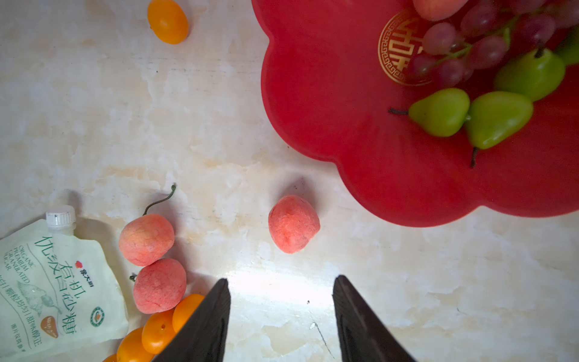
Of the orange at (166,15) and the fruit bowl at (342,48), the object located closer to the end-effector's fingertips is the fruit bowl.
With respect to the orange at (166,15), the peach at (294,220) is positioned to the right in the frame.
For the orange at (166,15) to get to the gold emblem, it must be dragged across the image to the right.
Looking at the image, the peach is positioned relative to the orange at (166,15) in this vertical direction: down.
